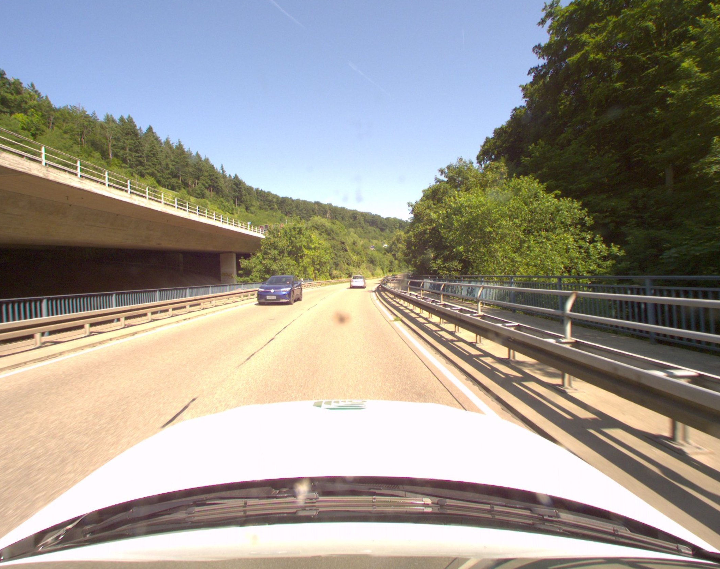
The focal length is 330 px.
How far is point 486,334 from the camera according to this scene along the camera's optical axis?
567 cm

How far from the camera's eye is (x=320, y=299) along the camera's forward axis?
2065 centimetres

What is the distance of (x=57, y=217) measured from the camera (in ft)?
69.9

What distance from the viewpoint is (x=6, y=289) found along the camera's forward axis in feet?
115

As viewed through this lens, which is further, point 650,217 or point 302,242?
point 302,242

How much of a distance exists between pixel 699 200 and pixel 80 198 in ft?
129

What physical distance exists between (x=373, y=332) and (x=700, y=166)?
65.9 ft

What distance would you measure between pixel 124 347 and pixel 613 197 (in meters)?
41.6

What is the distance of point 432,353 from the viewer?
6437 millimetres

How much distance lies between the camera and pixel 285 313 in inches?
513

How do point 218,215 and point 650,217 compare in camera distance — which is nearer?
point 650,217

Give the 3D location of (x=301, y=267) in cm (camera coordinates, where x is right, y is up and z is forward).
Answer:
(-798, 224, 4363)

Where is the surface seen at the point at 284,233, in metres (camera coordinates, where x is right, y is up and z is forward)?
(-10.30, 6.72, 43.28)

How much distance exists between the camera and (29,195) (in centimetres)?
1861

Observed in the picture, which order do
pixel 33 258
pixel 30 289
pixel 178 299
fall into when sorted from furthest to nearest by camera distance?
pixel 33 258 → pixel 30 289 → pixel 178 299

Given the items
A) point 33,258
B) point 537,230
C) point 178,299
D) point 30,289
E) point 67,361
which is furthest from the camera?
point 33,258

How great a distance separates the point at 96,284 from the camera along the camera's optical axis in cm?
3977

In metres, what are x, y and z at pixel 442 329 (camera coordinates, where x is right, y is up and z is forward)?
(2.04, -1.11, 8.61)

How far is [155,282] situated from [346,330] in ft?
149

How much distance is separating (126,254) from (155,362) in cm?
6239

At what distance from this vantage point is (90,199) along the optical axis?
2144cm

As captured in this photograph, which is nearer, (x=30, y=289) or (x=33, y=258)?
(x=30, y=289)

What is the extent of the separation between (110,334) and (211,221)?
1304 inches
